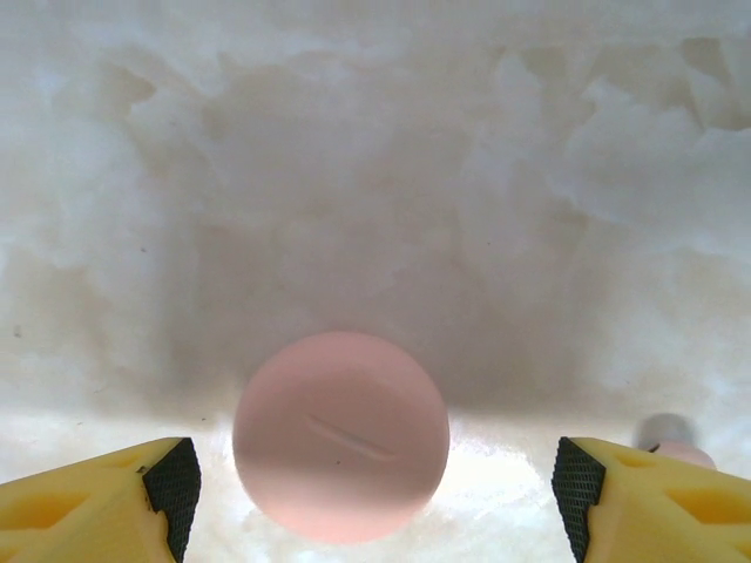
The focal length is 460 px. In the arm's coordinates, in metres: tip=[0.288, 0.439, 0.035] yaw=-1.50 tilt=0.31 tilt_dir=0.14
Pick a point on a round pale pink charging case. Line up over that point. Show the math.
Round pale pink charging case: at (337, 458)
Where the gripper would land: (379, 447)
Offset right in the picture ≈ -0.009 m
Offset up in the picture ≈ -0.002 m
Picture right, in the arm's axes = (cos(yaw), sin(yaw)) = (cos(-1.50), sin(-1.50)) = (0.071, -0.997)
Picture up, in the arm's axes = (-sin(yaw), cos(yaw)) = (0.997, 0.071)
Move = offset right * picture right + offset up * picture up = -0.009 * (0.071, -0.997) + (-0.002) * (0.997, 0.071) = (-0.003, 0.009) m
Target = tip + move = (0.288, 0.439) + (-0.003, 0.009) = (0.285, 0.448) m
Distance to move = sqrt((-0.003)^2 + 0.009^2) = 0.009 m
Lined up already (within 0.02 m)? 0.009 < 0.02, so yes
